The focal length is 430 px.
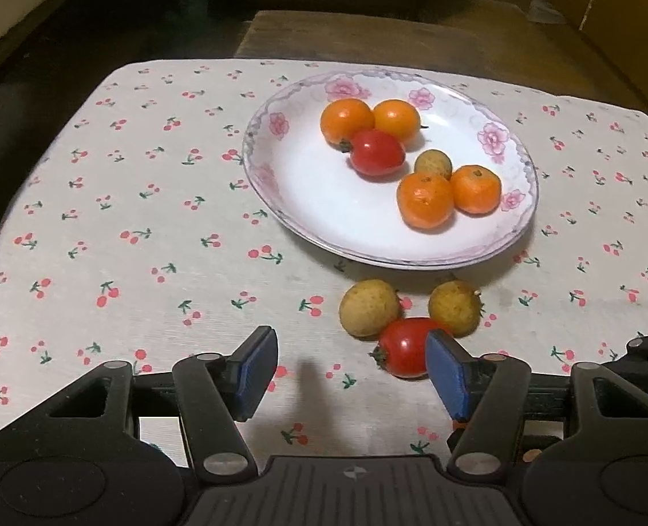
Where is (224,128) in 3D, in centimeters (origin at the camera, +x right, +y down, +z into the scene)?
(-7.6, -10.0, 30.6)

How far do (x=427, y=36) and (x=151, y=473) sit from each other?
0.52m

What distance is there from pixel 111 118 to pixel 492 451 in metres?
0.35

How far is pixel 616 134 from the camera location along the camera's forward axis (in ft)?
1.10

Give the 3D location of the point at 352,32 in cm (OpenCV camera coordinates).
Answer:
(3.0, -26.3, 43.9)

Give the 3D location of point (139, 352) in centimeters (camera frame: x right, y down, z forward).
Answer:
(-9.4, 4.6, 20.1)

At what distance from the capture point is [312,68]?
1.168 feet

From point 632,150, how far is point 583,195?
117 mm

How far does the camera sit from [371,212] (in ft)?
0.84

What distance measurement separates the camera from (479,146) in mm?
288

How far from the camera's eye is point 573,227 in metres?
0.27

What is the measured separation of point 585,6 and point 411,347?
118.6 centimetres

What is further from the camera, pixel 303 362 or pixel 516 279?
pixel 516 279

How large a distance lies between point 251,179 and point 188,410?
166mm

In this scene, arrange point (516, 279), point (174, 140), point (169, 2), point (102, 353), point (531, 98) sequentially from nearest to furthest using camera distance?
point (102, 353), point (516, 279), point (174, 140), point (531, 98), point (169, 2)

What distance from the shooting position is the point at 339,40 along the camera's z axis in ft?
1.39

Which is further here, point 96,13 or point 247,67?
point 96,13

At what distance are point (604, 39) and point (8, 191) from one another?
3.983ft

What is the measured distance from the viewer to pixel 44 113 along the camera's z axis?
327 mm

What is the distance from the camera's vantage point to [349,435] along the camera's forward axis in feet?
0.61

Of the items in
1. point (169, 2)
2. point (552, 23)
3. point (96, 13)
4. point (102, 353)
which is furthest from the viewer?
point (552, 23)

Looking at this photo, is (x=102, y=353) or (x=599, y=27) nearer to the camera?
(x=102, y=353)

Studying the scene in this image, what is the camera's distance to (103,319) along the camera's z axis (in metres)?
0.21
